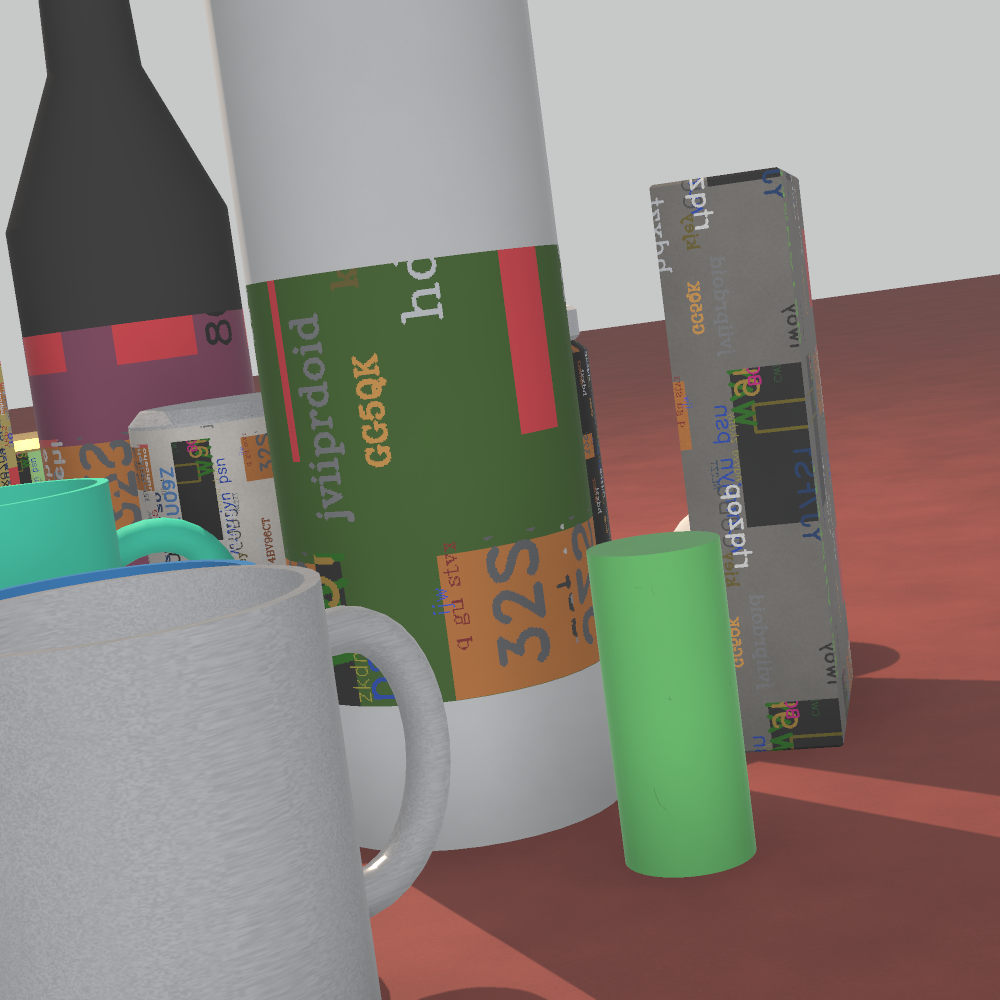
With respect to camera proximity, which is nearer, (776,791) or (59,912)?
(59,912)

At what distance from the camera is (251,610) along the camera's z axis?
1.004 ft

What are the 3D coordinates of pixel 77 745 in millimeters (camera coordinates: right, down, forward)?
(-70, 41, 293)

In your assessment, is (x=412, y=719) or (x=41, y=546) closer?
(x=412, y=719)

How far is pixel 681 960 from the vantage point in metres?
0.372

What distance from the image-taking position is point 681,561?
16.32 inches

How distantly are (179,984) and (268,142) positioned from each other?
23.5 centimetres

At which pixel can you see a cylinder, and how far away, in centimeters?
(672,703), 41.8 centimeters

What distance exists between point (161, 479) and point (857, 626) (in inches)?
11.27

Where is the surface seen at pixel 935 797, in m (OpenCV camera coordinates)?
(0.113, 0.077, 0.458)

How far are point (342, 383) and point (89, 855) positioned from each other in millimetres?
187

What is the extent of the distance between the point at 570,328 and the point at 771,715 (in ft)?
0.915

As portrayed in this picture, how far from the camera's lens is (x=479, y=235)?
0.454 metres

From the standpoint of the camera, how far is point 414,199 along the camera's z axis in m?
0.448

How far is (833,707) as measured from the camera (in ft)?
1.686

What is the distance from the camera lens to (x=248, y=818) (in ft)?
0.998

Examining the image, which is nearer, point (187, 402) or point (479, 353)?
point (479, 353)

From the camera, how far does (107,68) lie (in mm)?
589
